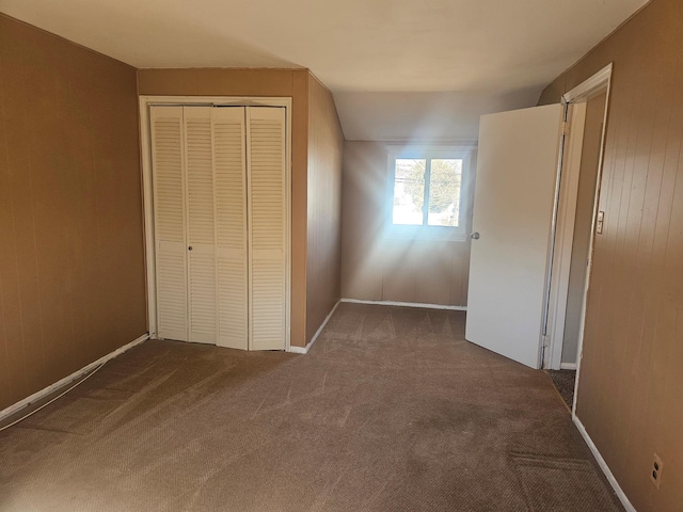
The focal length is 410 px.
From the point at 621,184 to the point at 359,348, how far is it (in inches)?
90.4

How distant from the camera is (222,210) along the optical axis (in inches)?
132

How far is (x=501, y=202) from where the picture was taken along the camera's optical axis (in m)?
3.42

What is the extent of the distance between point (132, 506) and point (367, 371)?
1.76m

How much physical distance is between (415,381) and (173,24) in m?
2.77

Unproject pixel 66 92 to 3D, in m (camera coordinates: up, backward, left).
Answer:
(1.08, -2.70, 1.81)

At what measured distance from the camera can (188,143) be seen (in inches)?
132

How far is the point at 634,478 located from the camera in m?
1.77

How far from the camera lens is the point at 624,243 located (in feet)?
6.51

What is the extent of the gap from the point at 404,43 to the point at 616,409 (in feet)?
7.53

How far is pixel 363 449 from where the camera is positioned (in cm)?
218

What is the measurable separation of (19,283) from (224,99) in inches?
74.3

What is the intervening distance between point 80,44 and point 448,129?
3336mm

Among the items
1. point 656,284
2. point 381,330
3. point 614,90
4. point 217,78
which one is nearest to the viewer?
point 656,284

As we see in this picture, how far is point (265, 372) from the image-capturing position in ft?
10.0

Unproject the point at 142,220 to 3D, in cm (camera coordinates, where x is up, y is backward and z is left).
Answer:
(31, -352, 171)

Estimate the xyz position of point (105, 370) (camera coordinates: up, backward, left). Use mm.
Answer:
(-843, -3016, 1738)

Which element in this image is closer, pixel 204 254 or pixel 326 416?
pixel 326 416

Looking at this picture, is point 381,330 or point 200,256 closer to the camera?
point 200,256

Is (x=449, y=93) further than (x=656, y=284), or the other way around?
(x=449, y=93)

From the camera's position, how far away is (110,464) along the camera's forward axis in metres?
2.02

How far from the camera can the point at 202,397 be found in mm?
2676

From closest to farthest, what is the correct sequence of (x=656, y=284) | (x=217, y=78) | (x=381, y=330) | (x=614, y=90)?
(x=656, y=284)
(x=614, y=90)
(x=217, y=78)
(x=381, y=330)
